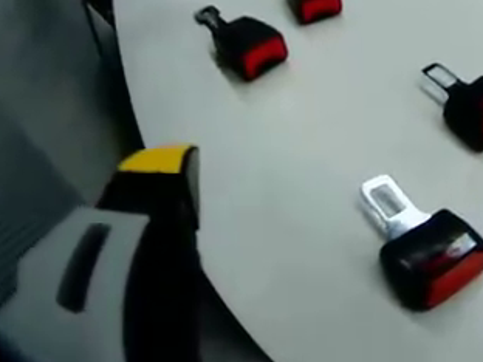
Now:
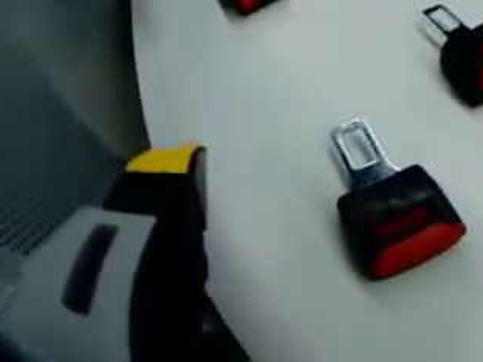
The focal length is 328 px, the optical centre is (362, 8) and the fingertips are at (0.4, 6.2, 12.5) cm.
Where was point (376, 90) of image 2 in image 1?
[390, 147]
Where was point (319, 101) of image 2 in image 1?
[338, 161]
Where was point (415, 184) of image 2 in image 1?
[448, 225]
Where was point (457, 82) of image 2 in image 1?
[462, 133]
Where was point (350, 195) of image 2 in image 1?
[391, 243]
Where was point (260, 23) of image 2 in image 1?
[265, 89]
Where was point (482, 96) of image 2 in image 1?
out of view
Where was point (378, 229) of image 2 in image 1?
[424, 267]
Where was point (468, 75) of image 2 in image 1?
[472, 125]
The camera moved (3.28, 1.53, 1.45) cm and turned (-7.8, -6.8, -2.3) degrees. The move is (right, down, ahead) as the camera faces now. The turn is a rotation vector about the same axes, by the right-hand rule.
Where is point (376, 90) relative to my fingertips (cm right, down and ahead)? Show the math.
Same point in image 1: (390, 147)
Lens distortion: small
Corrected for the turn = (390, 147) rotated by (7.8, 6.8, 2.3) degrees = (423, 100)
Parallax in x = 423 - 376 = 47 px
Pixels from centre = 423 - 362 = 61 px
Depth = (focal length * move right - pixels from centre * move ahead) / parallax = (328 * 3.28 - 61 * 1.45) / 47 = (1075.84 - 88.45) / 47 = 987.39 / 47 = 21.0 cm
Right of the camera = (x - centre x) * depth / focal length = (376 - 362) * 21.0 / 328 = 0.9 cm
Down from the camera = (y - centre y) * depth / focal length = (90 - 8) * 21.0 / 328 = 5.2 cm
From the fingertips = (right, down, depth) - fingertips = (0.9, 5.2, 21.0) - (0.4, 6.2, 12.5) = (0.5, -1.0, 8.5) cm
Would closing now pinch that exact spot? no
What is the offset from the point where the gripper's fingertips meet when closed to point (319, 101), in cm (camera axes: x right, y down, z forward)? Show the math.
Same point in image 1: (338, 161)
Lens distortion: significant, but it mostly cancels in the depth
Corrected for the turn = (338, 161) rotated by (7.8, 6.8, 2.3) degrees = (372, 109)
Parallax in x = 372 - 319 = 53 px
Pixels from centre = 372 - 362 = 10 px
Depth = (focal length * move right - pixels from centre * move ahead) / parallax = (328 * 3.28 - 10 * 1.45) / 53 = (1075.84 - 14.5) / 53 = 1061.34 / 53 = 20.0 cm
Right of the camera ~ -2.7 cm
Down from the camera ~ 5.8 cm
From the fingertips = (right, down, depth) - fingertips = (-2.7, 5.8, 20.0) - (0.4, 6.2, 12.5) = (-3.1, -0.4, 7.5) cm
Would closing now pinch that exact spot? no
